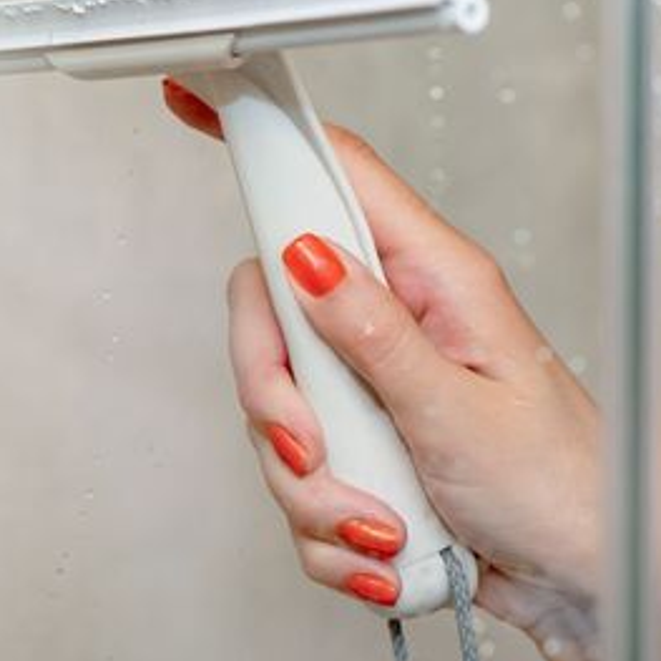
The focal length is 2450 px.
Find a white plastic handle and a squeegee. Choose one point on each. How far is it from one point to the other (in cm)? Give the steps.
White plastic handle: pixel (322, 375), depth ≈ 66.7 cm
Squeegee: pixel (260, 144), depth ≈ 66.2 cm
Difference across the image ≈ 6.5 cm
Depth difference = 66.7 − 66.2 = 0.5 cm
Total distance = √(difference across the image² + depth difference²) = √(6.5² + 0.5²) = 6.5 cm
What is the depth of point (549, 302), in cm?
65.1
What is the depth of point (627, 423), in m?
0.500
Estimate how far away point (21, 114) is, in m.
0.776
